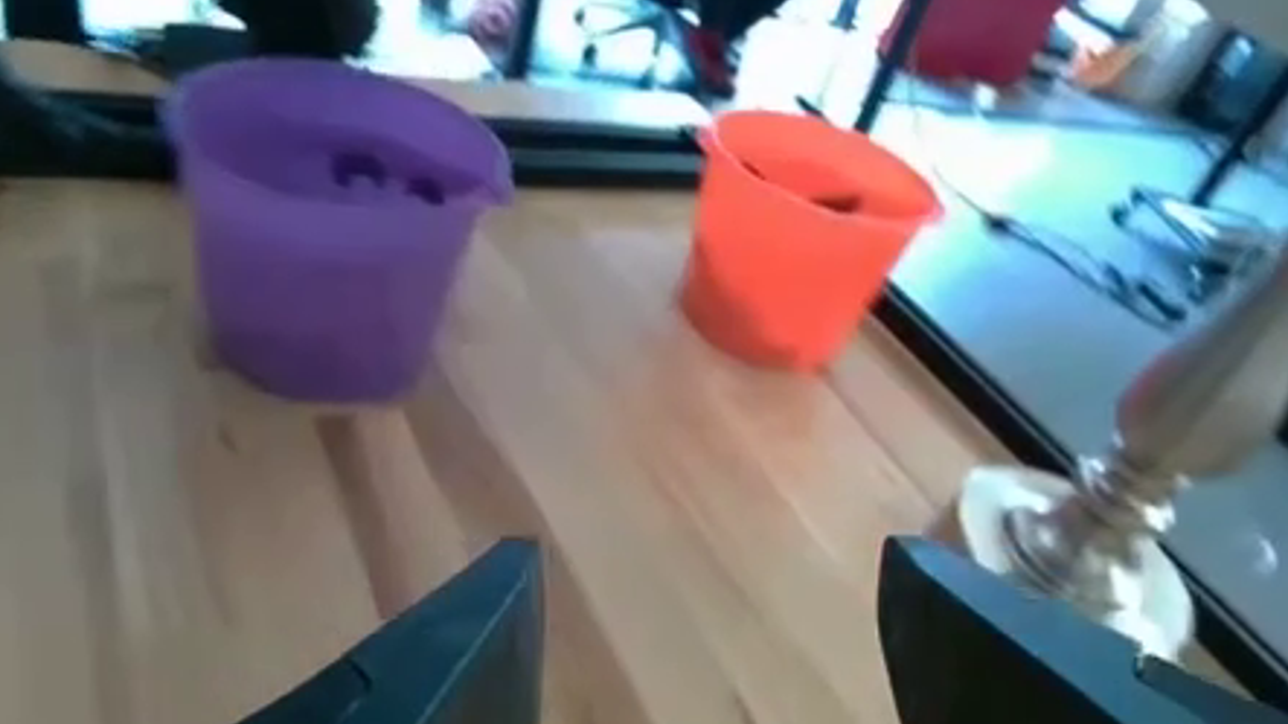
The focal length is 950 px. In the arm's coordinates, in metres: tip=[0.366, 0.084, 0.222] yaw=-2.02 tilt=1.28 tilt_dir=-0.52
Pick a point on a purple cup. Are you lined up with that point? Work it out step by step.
Purple cup: pixel (329, 219)
Where the gripper would land, going straight down: below the picture
Error right in the picture ≈ -0.110 m
Error up in the picture ≈ 0.277 m
Picture right, in the arm's axes = (cos(yaw), sin(yaw)) = (cos(-2.02), sin(-2.02)) = (-0.434, -0.901)
Picture up, in the arm's axes = (-sin(yaw), cos(yaw)) = (0.901, -0.434)
Move = error right × picture right + error up × picture up = -0.110 × (-0.434, -0.901) + 0.277 × (0.901, -0.434) = (0.297, -0.021) m
Goal = tip + move = (0.366, 0.084) + (0.297, -0.021) = (0.663, 0.063) m
Length of the move = √(0.297² + (-0.021)²) = 0.298 m
Lined up (within 0.02 m)? 0.298 ≥ 0.02, so no
